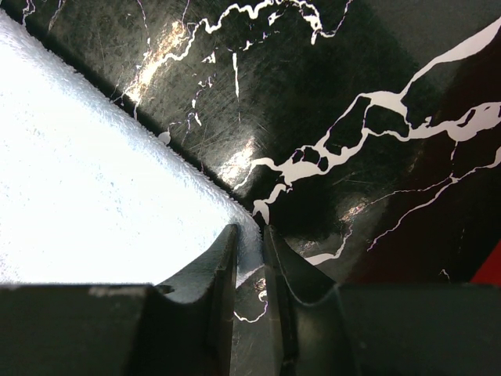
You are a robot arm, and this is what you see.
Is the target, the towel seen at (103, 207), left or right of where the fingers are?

left

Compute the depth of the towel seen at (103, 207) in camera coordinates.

about 0.152 meters

